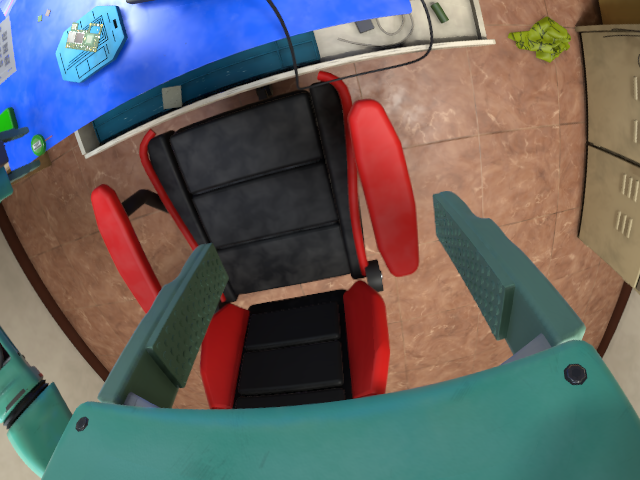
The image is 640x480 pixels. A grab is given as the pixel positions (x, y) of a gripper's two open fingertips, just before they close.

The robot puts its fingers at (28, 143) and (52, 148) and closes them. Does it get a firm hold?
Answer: Yes

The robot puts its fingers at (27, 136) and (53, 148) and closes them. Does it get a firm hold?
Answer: Yes

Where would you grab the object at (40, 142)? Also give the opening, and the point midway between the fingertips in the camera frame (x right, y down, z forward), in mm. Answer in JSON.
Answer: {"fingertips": [[36, 127], [43, 161]], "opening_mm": 59, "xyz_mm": [-459, -156, 359]}

